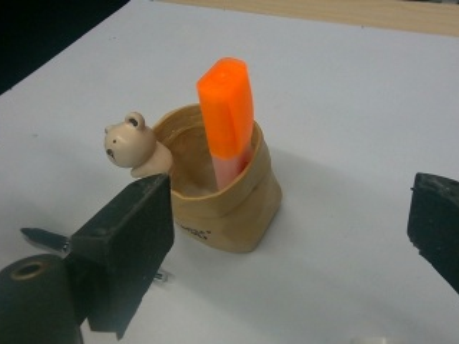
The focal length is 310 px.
1. What is the direct line distance between the orange marker at <223, 85> and the small cream bear at <136, 152> (mm)? Number only.
67
2. would the orange marker be more than 34 millimetres across
Reply YES or NO.
NO.
